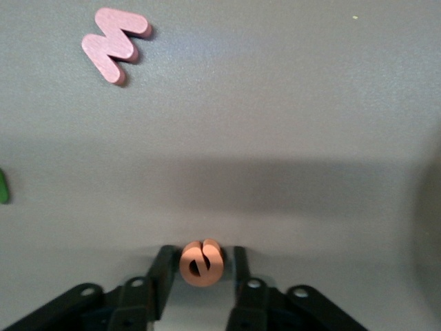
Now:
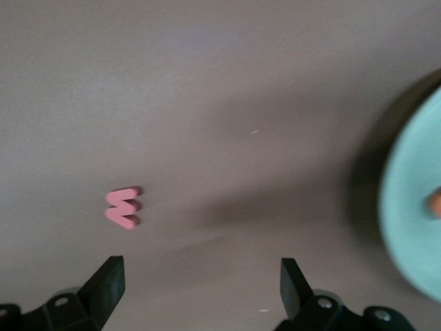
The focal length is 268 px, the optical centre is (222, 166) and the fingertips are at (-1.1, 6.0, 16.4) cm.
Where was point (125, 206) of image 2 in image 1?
[121, 41]
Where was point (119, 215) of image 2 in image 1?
[105, 52]
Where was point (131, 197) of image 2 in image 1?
[137, 30]
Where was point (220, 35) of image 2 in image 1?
out of view
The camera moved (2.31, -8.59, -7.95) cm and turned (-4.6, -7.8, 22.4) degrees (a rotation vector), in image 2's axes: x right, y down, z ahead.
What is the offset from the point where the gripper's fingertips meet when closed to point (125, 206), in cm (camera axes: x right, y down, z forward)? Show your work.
In image 1: (121, 41)
Lens distortion: small
With the camera's turn undone = (121, 41) rotated by (4.6, 7.8, -22.4) degrees = (115, 63)
Shift in y = 63 - 206 = -143 px
Pixels from centre = 63 - 166 = -103 px
Depth = (focal length * move down - pixels from centre * move ahead) / shift = (268 * (-8.59) - (-103) * (-7.95)) / (-143) = (-2302.12 - 818.85) / (-143) = -3120.97 / (-143) = 21.8 cm
Right of the camera = (x - centre x) * depth / focal length = (125 - 222) * 21.8 / 268 = -7.9 cm
Down from the camera = (y - centre y) * depth / focal length = (206 - 166) * 21.8 / 268 = 3.3 cm
Offset = (right, down, depth) - fingertips = (-7.9, 3.3, 21.8) - (-1.1, 6.0, 16.4) = (-6.8, -2.7, 5.4) cm
Between the fingers? no
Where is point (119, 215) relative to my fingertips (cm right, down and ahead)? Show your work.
In image 1: (105, 52)
Lens distortion: small
With the camera's turn undone = (105, 52) rotated by (4.6, 7.8, -22.4) degrees = (106, 79)
Shift in y = 79 - 215 = -136 px
Pixels from centre = 79 - 166 = -87 px
Depth = (focal length * move down - pixels from centre * move ahead) / shift = (268 * (-8.59) - (-87) * (-7.95)) / (-136) = (-2302.12 - 691.65) / (-136) = -2993.77 / (-136) = 22.0 cm
Right of the camera = (x - centre x) * depth / focal length = (119 - 222) * 22.0 / 268 = -8.5 cm
Down from the camera = (y - centre y) * depth / focal length = (215 - 166) * 22.0 / 268 = 4.0 cm
Offset = (right, down, depth) - fingertips = (-8.5, 4.0, 22.0) - (-1.1, 6.0, 16.4) = (-7.4, -2.0, 5.6) cm
Between the fingers? no
